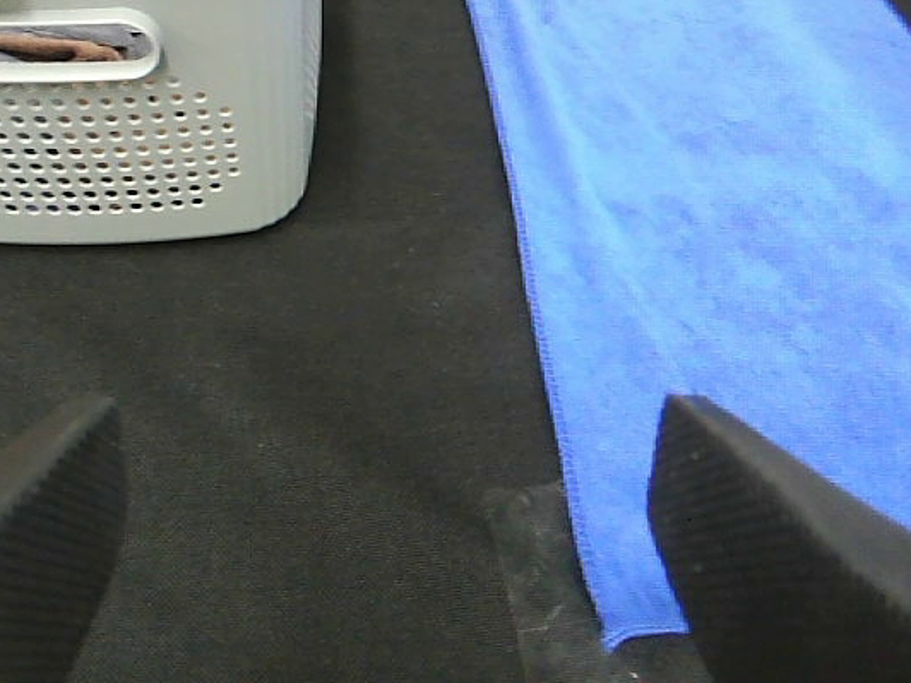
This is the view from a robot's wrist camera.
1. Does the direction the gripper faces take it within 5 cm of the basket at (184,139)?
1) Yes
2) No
2)
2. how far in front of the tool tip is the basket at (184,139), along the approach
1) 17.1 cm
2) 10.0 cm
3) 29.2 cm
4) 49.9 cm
3)
